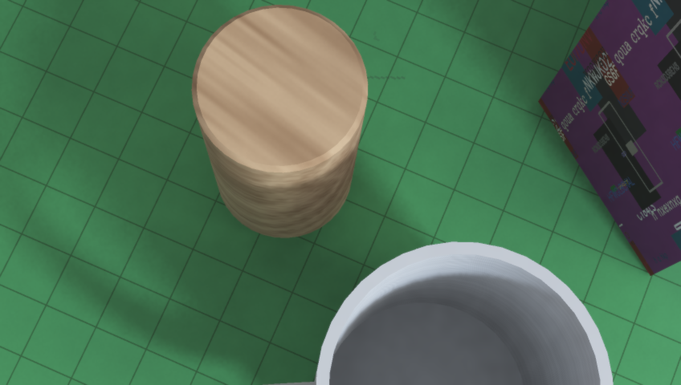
Query: Measured from the camera, is the spot at pixel (390, 372) farther than the cylinder at pixel (281, 116)? (Y/N)
Result: Y
Query: How far apart, point to point, are the spot at pixel (474, 316) and the cylinder at pixel (281, 116)? Measure in centimetres.
Result: 11.1cm
Query: What depth does the camera see the spot at pixel (613, 66) at? Measure in centimetres.
Result: 31.2cm
Query: Which sits closer to the camera, the spot at pixel (601, 22) or the spot at pixel (380, 354), in this frame?
Result: The spot at pixel (601, 22)
